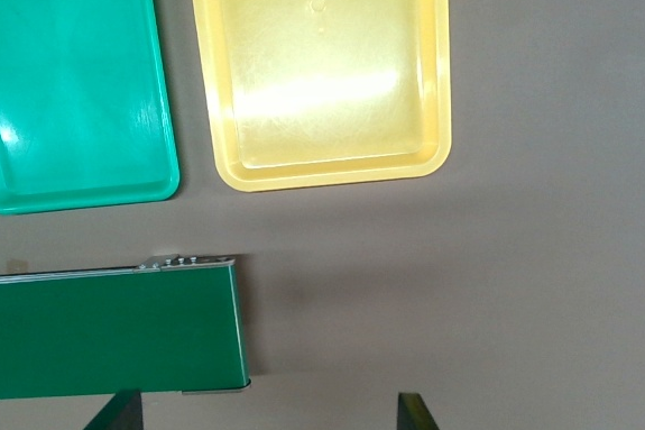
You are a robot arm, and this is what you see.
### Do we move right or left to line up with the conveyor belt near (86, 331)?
Left.

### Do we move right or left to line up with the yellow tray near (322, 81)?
Right.

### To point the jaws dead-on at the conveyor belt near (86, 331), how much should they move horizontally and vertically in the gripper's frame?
Go 24.0 centimeters left and 8.1 centimeters down.

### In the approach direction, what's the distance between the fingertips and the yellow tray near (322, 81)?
Around 35.6 centimeters to go.

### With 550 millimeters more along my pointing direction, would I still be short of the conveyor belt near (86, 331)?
no

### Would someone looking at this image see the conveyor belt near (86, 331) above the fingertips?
Yes.

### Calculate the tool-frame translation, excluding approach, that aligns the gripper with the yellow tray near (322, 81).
Move the gripper 3.7 centimeters right and 20.7 centimeters up.

